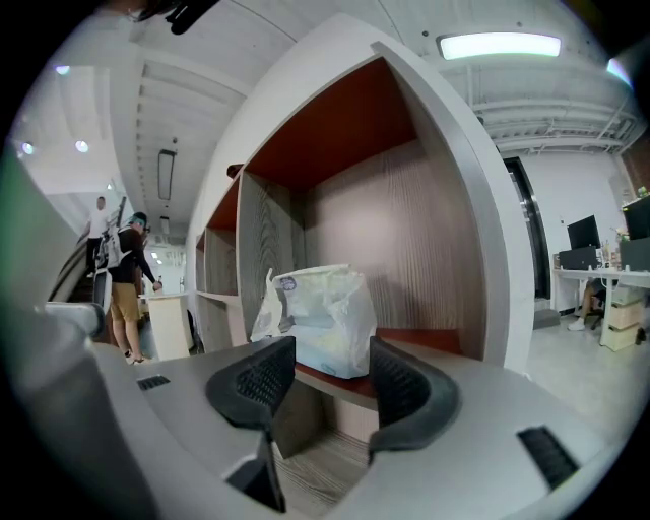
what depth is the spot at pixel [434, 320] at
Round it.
6 inches
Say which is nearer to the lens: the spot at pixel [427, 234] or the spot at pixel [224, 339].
the spot at pixel [427, 234]
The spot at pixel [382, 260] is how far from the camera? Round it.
8 inches
